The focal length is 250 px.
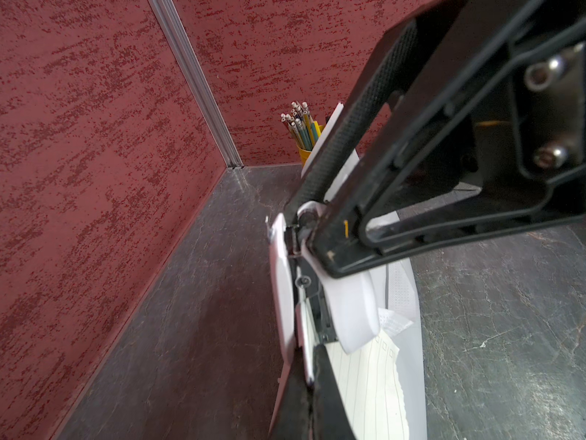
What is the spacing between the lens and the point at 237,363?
341 millimetres

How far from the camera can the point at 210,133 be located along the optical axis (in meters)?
0.682

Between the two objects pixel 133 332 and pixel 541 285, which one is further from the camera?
pixel 133 332

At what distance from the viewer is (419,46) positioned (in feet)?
0.270

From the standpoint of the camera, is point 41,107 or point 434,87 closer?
point 434,87

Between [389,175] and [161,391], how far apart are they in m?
0.409

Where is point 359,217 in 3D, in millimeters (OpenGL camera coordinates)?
(19, 1, -70)

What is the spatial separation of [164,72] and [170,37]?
0.241 feet

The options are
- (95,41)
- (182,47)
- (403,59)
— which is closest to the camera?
(403,59)

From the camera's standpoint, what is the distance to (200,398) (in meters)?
0.324

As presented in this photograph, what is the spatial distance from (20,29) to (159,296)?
15.13 inches

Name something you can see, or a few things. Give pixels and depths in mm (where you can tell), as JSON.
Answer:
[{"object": "small white stapler", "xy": [353, 304], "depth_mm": 86}, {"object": "receipt", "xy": [371, 388]}]

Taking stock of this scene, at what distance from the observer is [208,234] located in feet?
1.756

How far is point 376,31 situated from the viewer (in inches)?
18.68

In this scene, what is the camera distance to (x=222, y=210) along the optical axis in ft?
1.891

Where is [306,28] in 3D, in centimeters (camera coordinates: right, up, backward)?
(2.8, 36.7, -50.1)

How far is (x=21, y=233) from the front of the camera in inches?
12.93

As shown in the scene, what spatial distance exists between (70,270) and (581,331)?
65.7 cm
